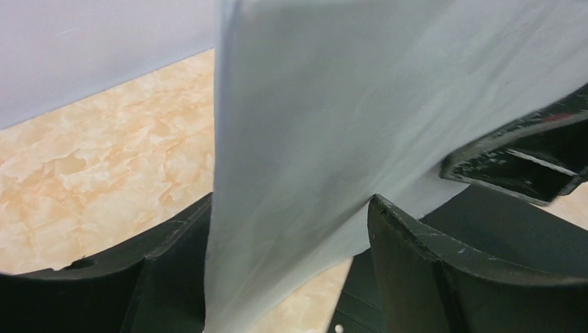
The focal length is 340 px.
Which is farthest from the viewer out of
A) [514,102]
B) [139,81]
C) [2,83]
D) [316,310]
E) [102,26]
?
[139,81]

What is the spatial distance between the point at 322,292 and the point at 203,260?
0.23m

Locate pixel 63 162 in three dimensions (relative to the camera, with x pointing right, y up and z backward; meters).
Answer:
(-0.236, 0.004, -0.342)

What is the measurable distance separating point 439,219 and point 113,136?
1.269 ft

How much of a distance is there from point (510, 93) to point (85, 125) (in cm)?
40.1

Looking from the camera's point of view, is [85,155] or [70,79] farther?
[70,79]

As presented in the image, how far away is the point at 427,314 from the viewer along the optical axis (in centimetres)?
8.2

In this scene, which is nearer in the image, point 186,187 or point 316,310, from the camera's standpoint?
point 316,310

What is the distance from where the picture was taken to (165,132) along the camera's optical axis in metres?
0.40

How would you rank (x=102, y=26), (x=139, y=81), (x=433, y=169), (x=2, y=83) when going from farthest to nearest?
(x=139, y=81)
(x=102, y=26)
(x=2, y=83)
(x=433, y=169)

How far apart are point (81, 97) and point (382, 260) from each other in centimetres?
42.3

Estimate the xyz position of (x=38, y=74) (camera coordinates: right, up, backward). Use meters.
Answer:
(-0.278, 0.100, -0.360)

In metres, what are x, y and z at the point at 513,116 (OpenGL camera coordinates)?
(0.117, 0.027, -0.178)

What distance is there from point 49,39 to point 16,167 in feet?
0.45

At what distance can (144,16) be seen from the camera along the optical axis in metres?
0.41

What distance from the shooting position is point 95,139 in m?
0.37

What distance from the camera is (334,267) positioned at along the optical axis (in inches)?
13.19

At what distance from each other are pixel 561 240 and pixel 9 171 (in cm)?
62.3

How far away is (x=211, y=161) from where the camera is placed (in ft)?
1.26

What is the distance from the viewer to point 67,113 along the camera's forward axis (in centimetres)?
38.1

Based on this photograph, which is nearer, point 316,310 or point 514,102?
point 514,102

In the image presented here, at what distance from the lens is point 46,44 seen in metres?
0.35

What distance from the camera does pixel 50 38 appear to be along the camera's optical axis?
1.134 ft
